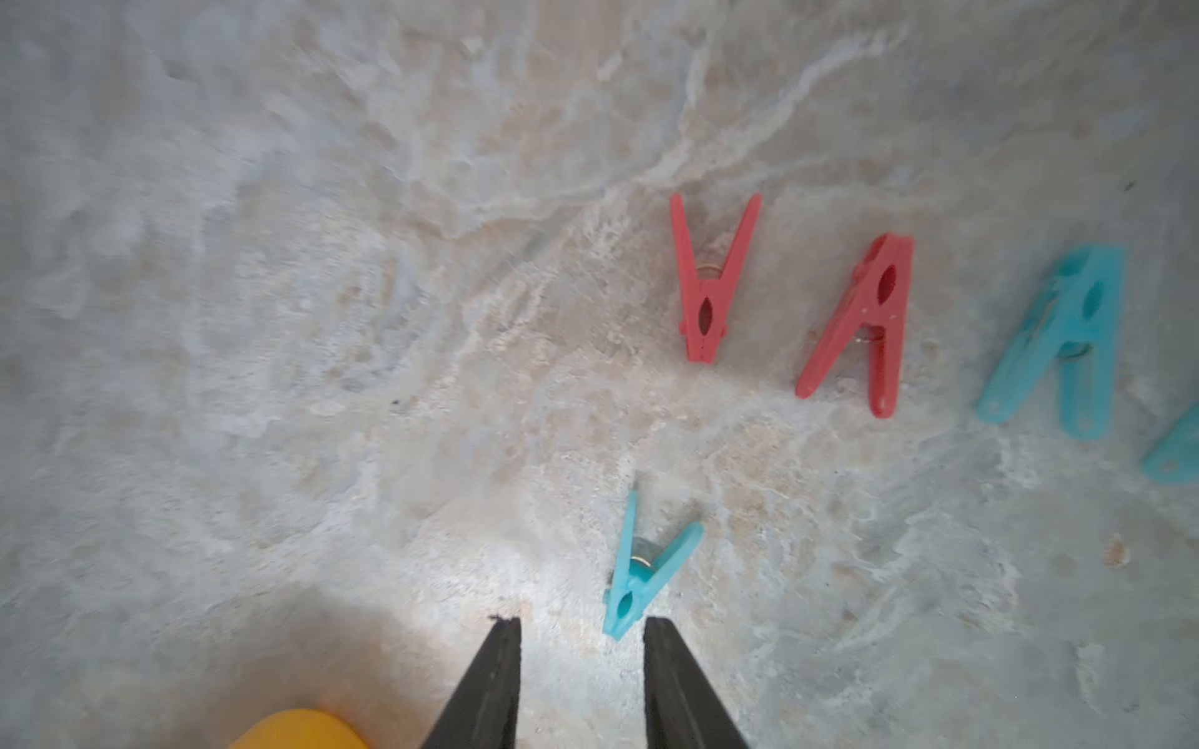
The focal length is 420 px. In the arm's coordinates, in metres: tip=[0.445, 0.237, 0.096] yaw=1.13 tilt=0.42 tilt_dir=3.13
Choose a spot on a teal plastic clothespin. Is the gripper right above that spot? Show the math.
Teal plastic clothespin: pixel (639, 578)
Spot straight below the gripper: (620, 511)
Offset right in the image ≈ 0.008 m
Offset up in the image ≈ -0.023 m
Image right, in the arm's axes = (cos(yaw), sin(yaw)) = (cos(1.13), sin(1.13)) = (0.427, 0.904)
Image up, in the arm's axes = (-sin(yaw), cos(yaw)) = (-0.904, 0.427)
Move = offset right * image right + offset up * image up = 0.008 * (0.427, 0.904) + (-0.023) * (-0.904, 0.427) = (0.024, -0.003) m
Goal = tip + move = (0.445, 0.237) + (0.024, -0.003) = (0.469, 0.234) m
Distance to move = sqrt(0.024^2 + (-0.003)^2) = 0.024 m
Lined up (within 0.02 m)? 0.024 >= 0.02, so no
